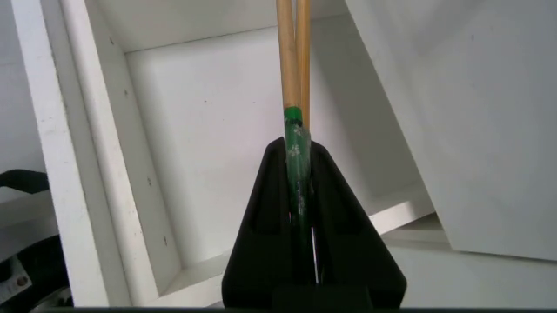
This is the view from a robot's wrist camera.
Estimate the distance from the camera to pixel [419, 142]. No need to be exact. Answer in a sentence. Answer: Pixel [419, 142] lies at roughly 213 mm from the camera.
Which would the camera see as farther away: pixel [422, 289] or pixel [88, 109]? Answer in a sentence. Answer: Comparing pixel [422, 289] with pixel [88, 109], the object at greater depth is pixel [422, 289].
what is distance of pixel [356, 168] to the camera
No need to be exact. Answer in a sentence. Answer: Looking through the camera, pixel [356, 168] is about 387 mm away.
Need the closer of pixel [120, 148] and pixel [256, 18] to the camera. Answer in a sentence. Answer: Between pixel [120, 148] and pixel [256, 18], the one that comes first in depth is pixel [120, 148].
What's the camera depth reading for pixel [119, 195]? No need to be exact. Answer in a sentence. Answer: The photo places pixel [119, 195] at a depth of 211 mm.
